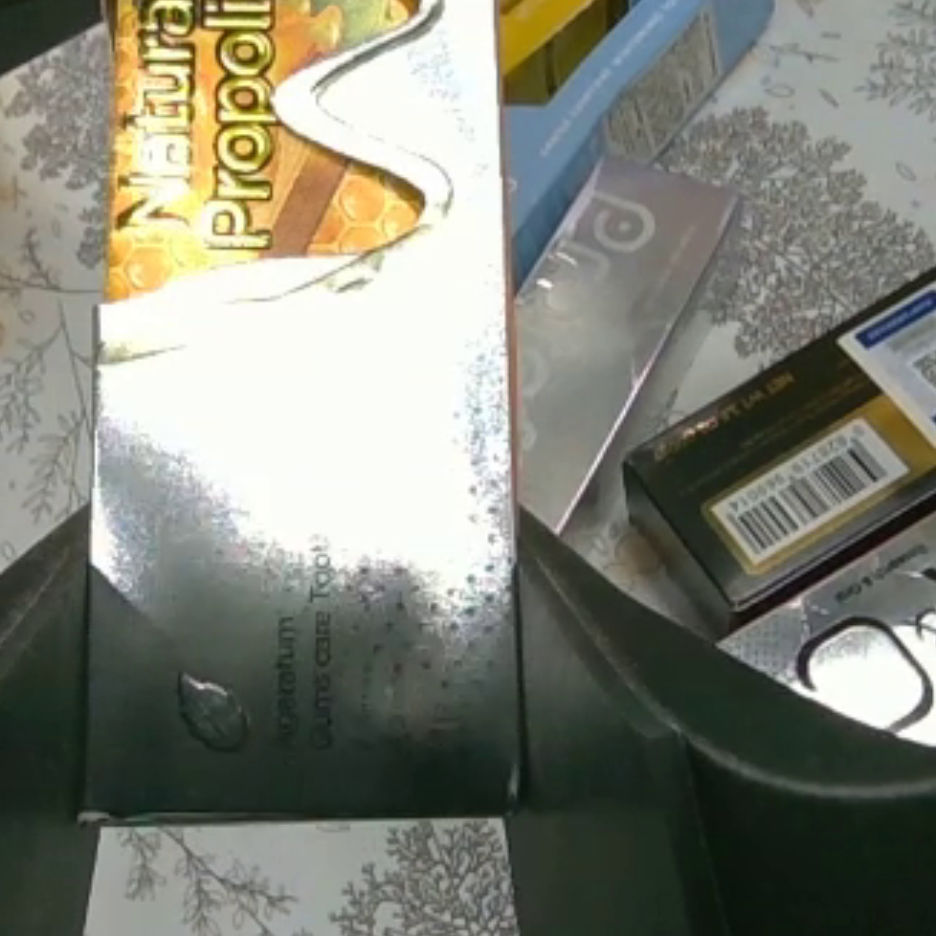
Question: Which half of the photo would you search to find the part of the silver-and-gold toothpaste carton near [300, 624], right or left?
Answer: Left.

Question: Which side, right or left, should the arm veer to avoid clipping the silver-and-gold toothpaste carton near [300, 624]?
Answer: Right.

